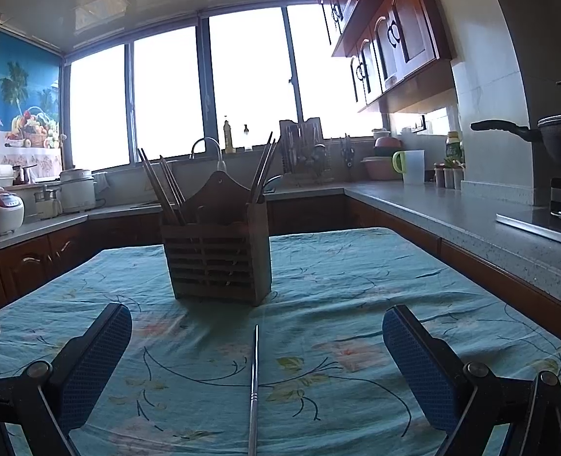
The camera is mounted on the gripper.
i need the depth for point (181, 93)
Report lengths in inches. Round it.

81 in

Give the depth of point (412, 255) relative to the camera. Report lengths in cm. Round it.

52 cm

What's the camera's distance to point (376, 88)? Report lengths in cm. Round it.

149 cm

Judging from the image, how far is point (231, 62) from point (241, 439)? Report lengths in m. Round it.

2.34 m

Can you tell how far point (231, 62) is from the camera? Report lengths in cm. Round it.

202 cm

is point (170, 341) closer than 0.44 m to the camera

Yes

